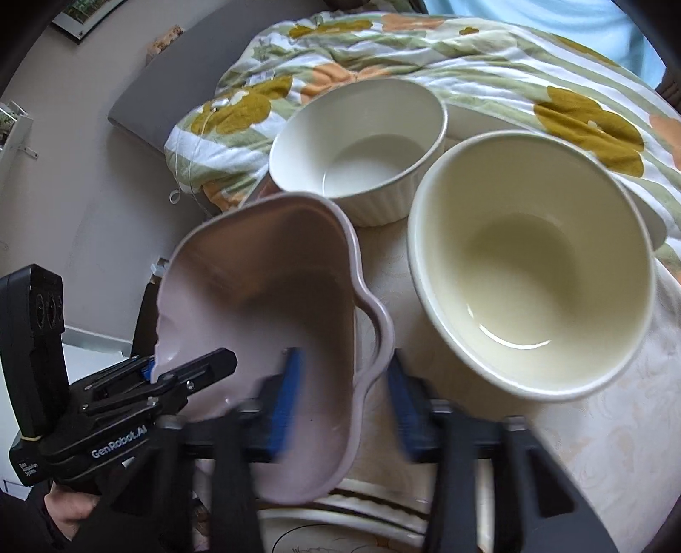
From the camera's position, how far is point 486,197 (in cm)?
10.2

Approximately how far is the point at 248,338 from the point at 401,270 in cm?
11.6

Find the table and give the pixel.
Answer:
(617,426)

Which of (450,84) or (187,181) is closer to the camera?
(450,84)

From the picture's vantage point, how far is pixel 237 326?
0.185 m

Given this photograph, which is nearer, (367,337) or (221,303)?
(367,337)

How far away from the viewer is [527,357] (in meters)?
0.103

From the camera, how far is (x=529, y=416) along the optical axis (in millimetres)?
97

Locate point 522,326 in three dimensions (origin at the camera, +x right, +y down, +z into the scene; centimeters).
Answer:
(9.5, 1.9, 11.2)

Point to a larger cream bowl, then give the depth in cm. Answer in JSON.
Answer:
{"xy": [532, 264], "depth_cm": 11.3}

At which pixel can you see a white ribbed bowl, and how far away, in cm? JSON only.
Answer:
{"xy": [362, 141], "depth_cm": 17.9}

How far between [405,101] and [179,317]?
21.1cm

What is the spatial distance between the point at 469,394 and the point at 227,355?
143 millimetres

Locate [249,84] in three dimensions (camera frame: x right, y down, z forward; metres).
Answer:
(-0.280, -0.627, 0.572)

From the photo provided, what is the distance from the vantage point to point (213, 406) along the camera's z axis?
159 mm

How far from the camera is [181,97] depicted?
593 mm

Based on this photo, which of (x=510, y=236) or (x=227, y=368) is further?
(x=227, y=368)

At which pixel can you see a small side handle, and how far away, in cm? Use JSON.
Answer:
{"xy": [377, 323], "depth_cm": 8.3}

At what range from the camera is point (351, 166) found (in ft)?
0.610

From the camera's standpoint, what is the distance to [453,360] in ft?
0.405

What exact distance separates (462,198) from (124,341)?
1430 millimetres
